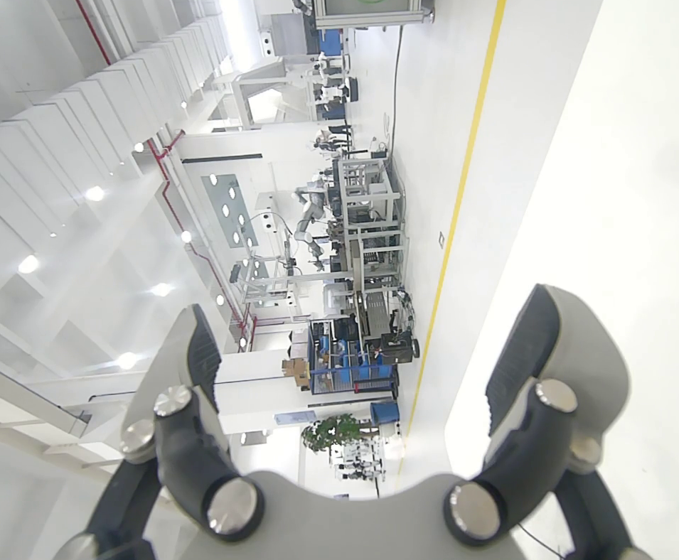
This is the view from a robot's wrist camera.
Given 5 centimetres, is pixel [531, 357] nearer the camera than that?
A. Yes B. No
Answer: B. No
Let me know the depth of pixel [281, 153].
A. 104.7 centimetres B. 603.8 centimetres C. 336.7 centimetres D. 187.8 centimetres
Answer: B. 603.8 centimetres
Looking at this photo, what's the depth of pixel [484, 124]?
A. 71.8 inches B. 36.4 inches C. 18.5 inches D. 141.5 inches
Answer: A. 71.8 inches
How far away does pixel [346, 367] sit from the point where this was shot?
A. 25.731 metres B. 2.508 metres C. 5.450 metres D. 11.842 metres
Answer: C. 5.450 metres
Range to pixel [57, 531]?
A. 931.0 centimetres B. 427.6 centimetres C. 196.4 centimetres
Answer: B. 427.6 centimetres
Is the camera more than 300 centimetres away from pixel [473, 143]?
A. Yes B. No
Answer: B. No
